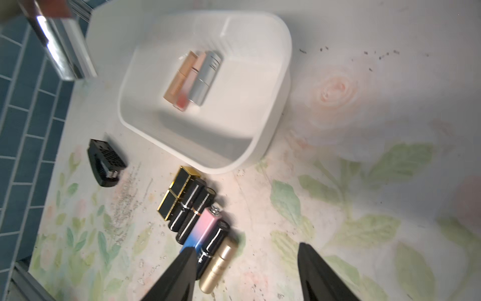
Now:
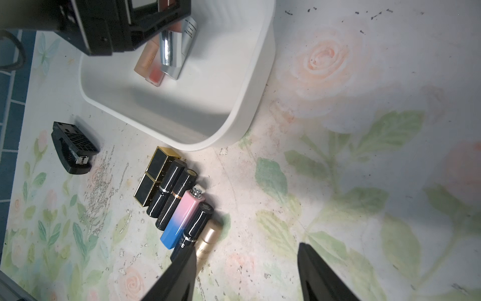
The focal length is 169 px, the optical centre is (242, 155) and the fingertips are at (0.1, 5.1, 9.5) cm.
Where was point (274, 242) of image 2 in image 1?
[288, 263]
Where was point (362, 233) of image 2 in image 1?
[375, 260]
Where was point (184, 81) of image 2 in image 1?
[206, 107]
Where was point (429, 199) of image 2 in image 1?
[441, 229]
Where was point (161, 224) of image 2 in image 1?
[181, 238]
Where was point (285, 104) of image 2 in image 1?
[299, 132]
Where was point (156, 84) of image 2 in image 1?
[182, 110]
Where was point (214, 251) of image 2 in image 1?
[229, 268]
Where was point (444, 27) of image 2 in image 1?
[448, 69]
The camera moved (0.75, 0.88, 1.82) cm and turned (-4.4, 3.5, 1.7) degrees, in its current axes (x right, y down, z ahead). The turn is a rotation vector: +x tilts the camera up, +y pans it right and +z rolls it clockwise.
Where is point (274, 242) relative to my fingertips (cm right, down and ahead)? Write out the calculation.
Match in image 1: (288, 263)
Lens distortion: small
Without the rotation = (288, 263) rotated by (4.4, -3.5, -1.7) degrees = (278, 243)
Disparity in x = 278 - 274 = 4 px, too small to triangulate
Depth ≈ 17.9 cm
Right of the camera ≈ 3.4 cm
Down from the camera ≈ 8.5 cm
From the fingertips = (right, down, depth) - fingertips = (3.4, 8.5, 17.9) - (0.1, 5.1, 9.5) = (3.3, 3.4, 8.4) cm
Would the fingertips close on that exact spot? no
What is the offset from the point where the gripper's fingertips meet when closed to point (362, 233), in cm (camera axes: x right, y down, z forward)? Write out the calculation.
Match in image 1: (375, 260)
Lens distortion: small
Without the rotation = (375, 260) rotated by (4.4, -3.5, -1.7) degrees = (357, 235)
Disparity in x = 357 - 362 = -5 px, too small to triangulate
Depth ≈ 15.3 cm
Right of the camera ≈ 10.9 cm
Down from the camera ≈ 6.6 cm
From the fingertips = (right, down, depth) - fingertips = (10.9, 6.6, 15.3) - (0.1, 5.1, 9.5) = (10.8, 1.5, 5.8) cm
Would the fingertips close on that exact spot? no
